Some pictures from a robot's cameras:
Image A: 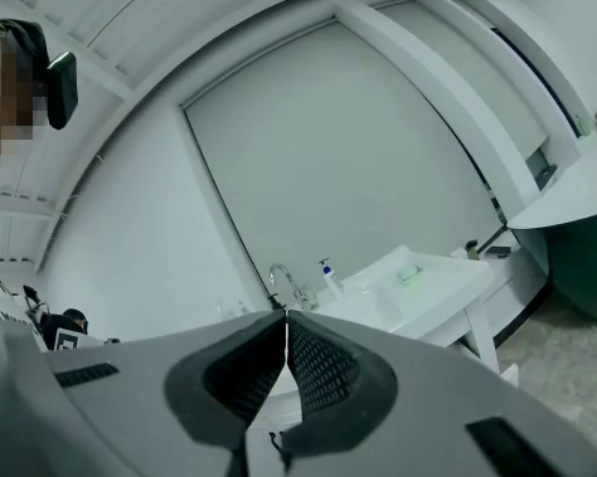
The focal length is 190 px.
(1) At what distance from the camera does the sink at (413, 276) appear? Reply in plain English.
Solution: Roughly 54 cm from the viewpoint.
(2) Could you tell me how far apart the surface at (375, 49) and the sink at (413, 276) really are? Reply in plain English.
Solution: Close to 154 cm.
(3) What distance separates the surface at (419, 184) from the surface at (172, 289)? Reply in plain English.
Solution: That's roughly 158 cm.
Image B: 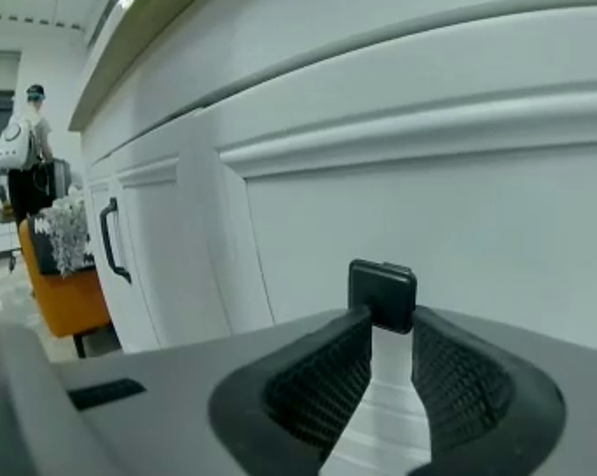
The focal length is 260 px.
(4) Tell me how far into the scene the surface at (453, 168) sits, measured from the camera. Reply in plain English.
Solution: Somewhere near 9 cm.
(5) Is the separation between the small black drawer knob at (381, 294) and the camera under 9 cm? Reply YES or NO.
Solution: NO
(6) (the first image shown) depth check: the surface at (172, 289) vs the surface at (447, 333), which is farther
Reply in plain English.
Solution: The surface at (172, 289) is further.
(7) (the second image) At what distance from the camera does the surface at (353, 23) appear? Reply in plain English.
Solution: Close to 8 cm.
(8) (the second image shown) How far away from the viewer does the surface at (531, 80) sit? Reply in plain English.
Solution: Close to 5 cm.
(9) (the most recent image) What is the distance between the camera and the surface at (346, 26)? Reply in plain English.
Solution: That's 8 cm.
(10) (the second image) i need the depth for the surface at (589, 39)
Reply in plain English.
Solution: The surface at (589, 39) sits about 3 cm away.
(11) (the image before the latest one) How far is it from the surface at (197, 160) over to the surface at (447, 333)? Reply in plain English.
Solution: Somewhere around 145 cm.
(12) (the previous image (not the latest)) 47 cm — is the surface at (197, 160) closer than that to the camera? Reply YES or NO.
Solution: NO
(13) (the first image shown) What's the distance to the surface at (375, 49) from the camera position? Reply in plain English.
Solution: The camera is 94 cm from the surface at (375, 49).
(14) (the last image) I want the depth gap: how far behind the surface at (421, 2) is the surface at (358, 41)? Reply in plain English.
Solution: Depth difference is 2 cm.
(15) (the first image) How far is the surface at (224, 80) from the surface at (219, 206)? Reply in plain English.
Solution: Just about 105 cm.
